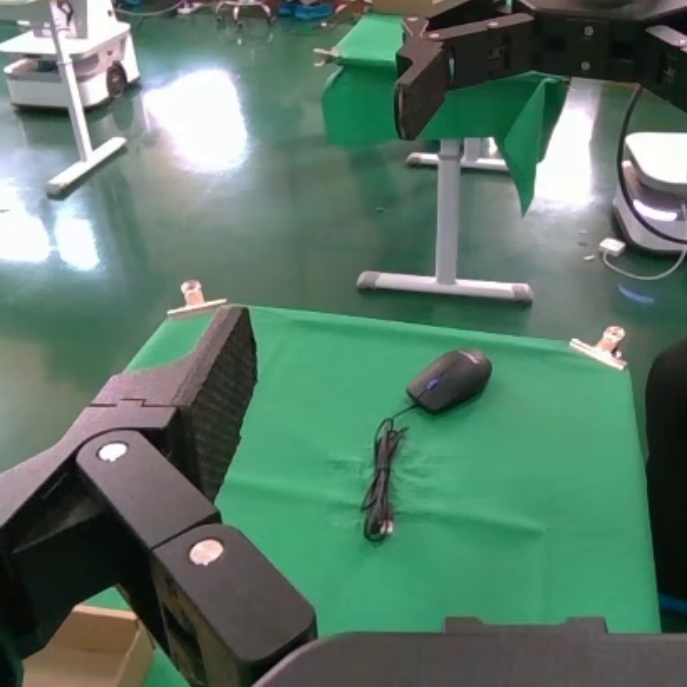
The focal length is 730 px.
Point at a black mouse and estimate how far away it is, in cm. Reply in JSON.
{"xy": [454, 377], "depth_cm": 81.2}
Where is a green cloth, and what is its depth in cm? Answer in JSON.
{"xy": [361, 87], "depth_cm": 172.9}
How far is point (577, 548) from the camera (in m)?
0.664
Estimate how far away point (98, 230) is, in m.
2.552
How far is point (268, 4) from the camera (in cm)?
510.8
